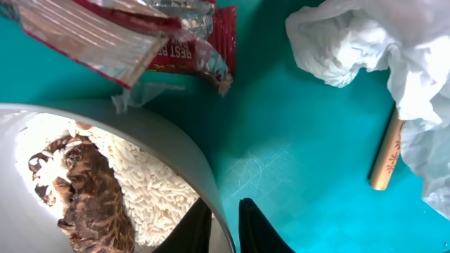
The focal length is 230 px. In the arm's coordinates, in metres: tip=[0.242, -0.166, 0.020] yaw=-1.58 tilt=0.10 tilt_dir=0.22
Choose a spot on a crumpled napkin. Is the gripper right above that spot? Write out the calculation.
Crumpled napkin: at (373, 42)
Spot straight below the gripper: (225, 174)
Gap right in the picture ≈ 0.048 m
Gap up in the picture ≈ 0.065 m
Picture right, in the arm's axes = (cos(yaw), sin(yaw)) = (cos(-1.58), sin(-1.58)) = (-0.009, -1.000)
Picture up, in the arm's axes = (-sin(yaw), cos(yaw)) = (1.000, -0.009)
Move = gap right × picture right + gap up × picture up = 0.048 × (-0.009, -1.000) + 0.065 × (1.000, -0.009) = (0.065, -0.049) m
New position = tip + move = (0.242, -0.166) + (0.065, -0.049) = (0.307, -0.215) m
Length of the move = √(0.065² + (-0.049)²) = 0.081 m
Lined up (within 0.02 m)? 0.081 ≥ 0.02, so no
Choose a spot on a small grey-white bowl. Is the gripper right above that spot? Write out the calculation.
Small grey-white bowl: at (162, 152)
Spot straight below the gripper: (225, 174)
Gap right in the picture ≈ -0.019 m
Gap up in the picture ≈ 0.032 m
Picture right, in the arm's axes = (cos(yaw), sin(yaw)) = (cos(-1.58), sin(-1.58)) = (-0.009, -1.000)
Picture up, in the arm's axes = (-sin(yaw), cos(yaw)) = (1.000, -0.009)
Move = gap right × picture right + gap up × picture up = -0.019 × (-0.009, -1.000) + 0.032 × (1.000, -0.009) = (0.032, 0.019) m
New position = tip + move = (0.242, -0.166) + (0.032, 0.019) = (0.274, -0.147) m
Length of the move = √(0.032² + 0.019²) = 0.037 m
Lined up (within 0.02 m)? 0.037 ≥ 0.02, so no
